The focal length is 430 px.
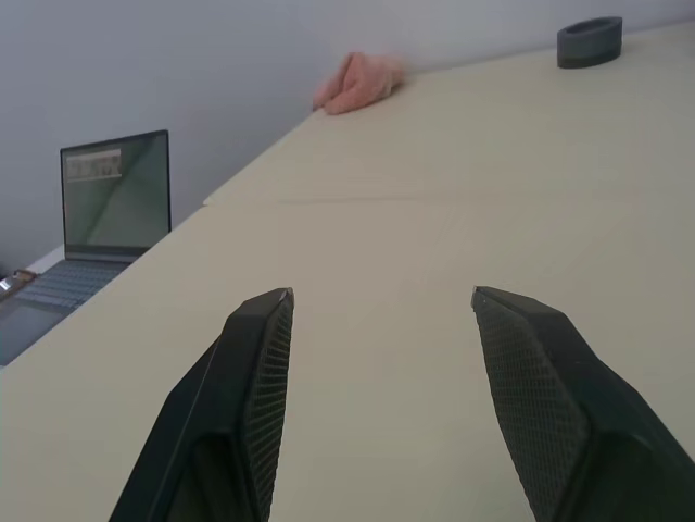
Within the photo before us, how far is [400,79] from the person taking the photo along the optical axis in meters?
0.601

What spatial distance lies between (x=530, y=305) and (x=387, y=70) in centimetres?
57.0

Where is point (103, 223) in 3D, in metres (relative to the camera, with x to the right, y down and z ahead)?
(-0.461, -0.078, 0.808)

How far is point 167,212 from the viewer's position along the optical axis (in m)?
0.732

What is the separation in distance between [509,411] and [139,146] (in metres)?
0.818

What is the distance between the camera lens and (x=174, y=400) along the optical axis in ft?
0.212

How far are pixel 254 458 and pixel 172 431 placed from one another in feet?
0.042

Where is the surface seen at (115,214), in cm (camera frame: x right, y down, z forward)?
(-42.9, -9.2, 79.0)

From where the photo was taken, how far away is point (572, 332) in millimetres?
70

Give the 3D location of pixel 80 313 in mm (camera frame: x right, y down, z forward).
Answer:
(-210, 39, 335)

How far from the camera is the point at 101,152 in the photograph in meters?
0.803

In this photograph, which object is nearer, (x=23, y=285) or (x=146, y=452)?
(x=146, y=452)

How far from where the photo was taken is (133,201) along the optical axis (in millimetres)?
768

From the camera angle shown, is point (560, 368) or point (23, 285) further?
point (23, 285)

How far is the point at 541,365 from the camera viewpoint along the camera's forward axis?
0.068 meters

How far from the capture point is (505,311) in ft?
0.271

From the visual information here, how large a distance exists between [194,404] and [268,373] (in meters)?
0.013

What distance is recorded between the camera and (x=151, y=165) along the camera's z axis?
74.5 centimetres

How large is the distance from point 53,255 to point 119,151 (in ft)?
1.100
